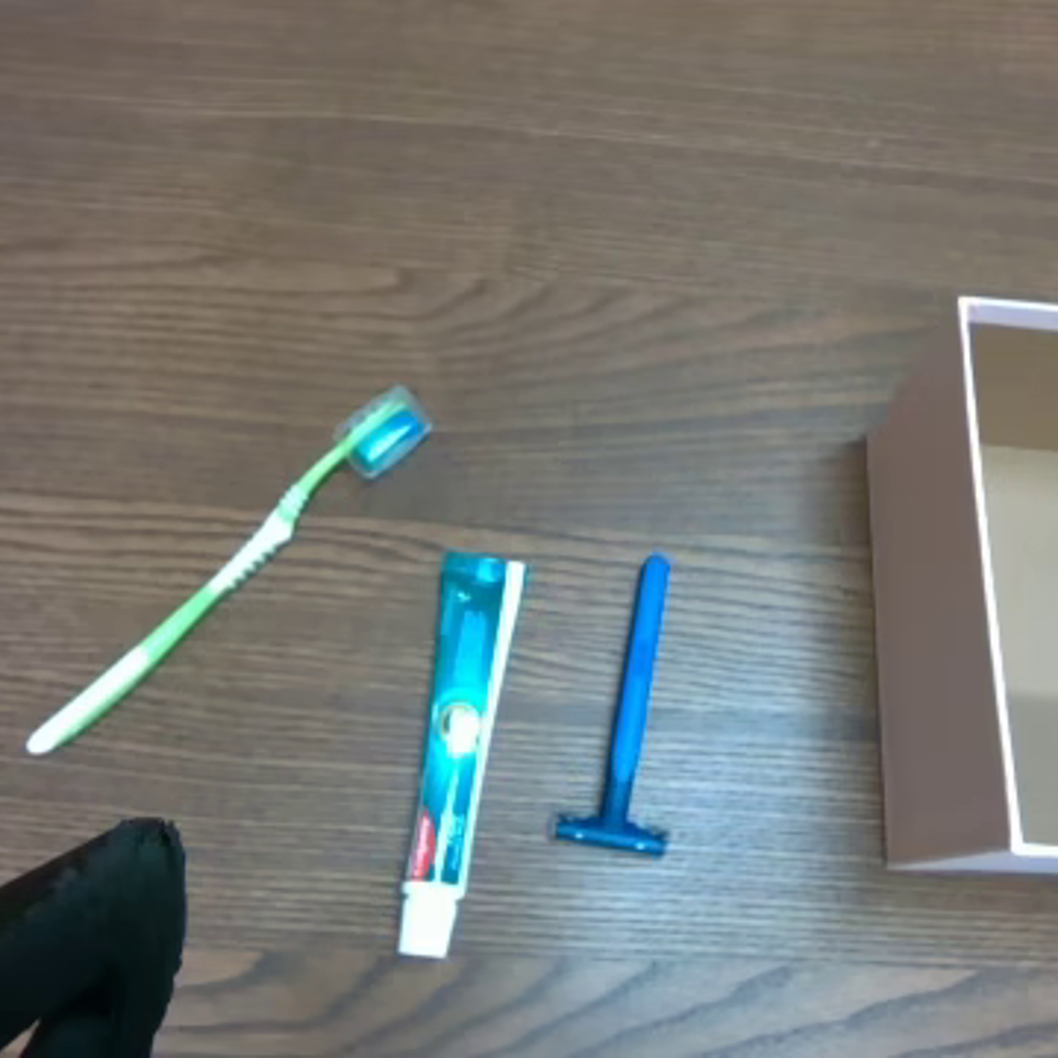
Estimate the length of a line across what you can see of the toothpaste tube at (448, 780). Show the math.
Real span: about 14.4 cm
Endpoints: (420, 953), (486, 556)
Span in the image = sqrt((486 - 420)^2 + (953 - 556)^2) = 402 px
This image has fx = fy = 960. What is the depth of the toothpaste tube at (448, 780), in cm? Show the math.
Distance = focal length * real span / span in the image = 960 * 14.4 / 402 = 34.4 cm
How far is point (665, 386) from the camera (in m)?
0.424
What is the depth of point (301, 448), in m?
0.393
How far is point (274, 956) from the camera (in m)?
0.322
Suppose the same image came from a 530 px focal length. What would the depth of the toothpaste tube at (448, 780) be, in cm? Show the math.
Distance = focal length * real span / span in the image = 530 * 14.4 / 402 = 19.0 cm
